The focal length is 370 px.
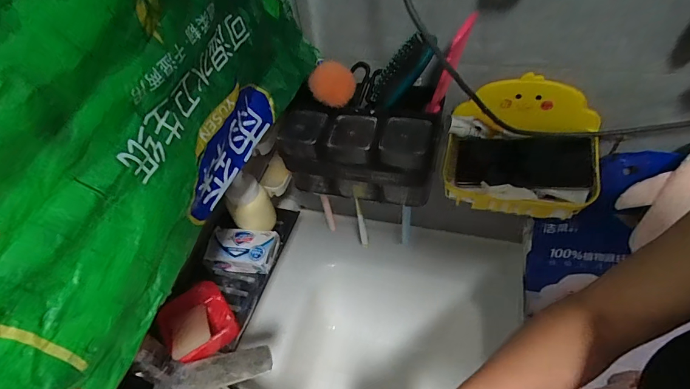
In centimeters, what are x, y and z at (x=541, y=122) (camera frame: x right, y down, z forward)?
(27.5, -10.1, 51.7)

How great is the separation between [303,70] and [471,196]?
0.900 feet

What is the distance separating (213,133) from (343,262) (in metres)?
0.468

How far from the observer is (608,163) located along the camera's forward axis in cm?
52.8

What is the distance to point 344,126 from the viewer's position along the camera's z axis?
49.8 cm

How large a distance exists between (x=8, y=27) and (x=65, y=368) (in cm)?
18.2

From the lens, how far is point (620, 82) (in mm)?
456

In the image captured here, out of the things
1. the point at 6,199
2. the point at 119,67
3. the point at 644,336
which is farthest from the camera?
the point at 644,336

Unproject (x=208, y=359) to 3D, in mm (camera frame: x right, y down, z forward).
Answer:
(-168, 203, 454)

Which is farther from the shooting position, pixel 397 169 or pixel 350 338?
pixel 350 338

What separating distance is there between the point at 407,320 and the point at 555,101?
0.463 m

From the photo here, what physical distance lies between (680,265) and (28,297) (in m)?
0.467

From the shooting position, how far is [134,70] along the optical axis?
24.6 cm

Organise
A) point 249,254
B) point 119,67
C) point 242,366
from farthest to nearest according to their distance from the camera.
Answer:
1. point 249,254
2. point 242,366
3. point 119,67

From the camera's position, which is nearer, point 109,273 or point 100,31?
point 100,31

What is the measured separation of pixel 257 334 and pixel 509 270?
465 millimetres

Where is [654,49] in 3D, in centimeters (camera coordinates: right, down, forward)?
(35.5, -16.6, 42.3)

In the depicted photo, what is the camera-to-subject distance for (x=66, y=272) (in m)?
0.214

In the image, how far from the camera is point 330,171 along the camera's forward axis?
520 mm

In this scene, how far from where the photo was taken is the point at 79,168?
0.220 meters

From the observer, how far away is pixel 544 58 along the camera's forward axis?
468 millimetres

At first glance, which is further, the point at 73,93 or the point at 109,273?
the point at 109,273

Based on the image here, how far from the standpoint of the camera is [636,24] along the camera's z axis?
0.415m
